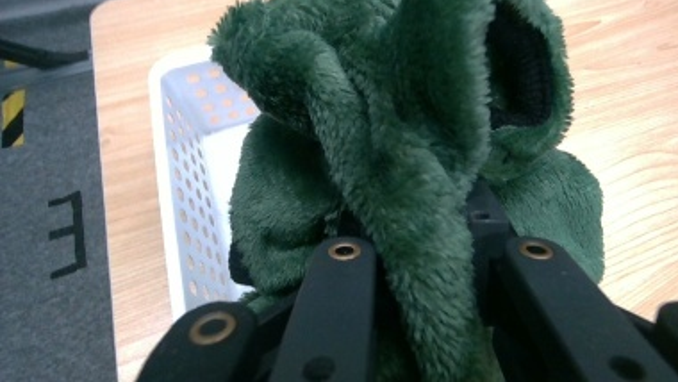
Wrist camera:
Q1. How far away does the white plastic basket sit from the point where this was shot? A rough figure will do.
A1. 30 centimetres

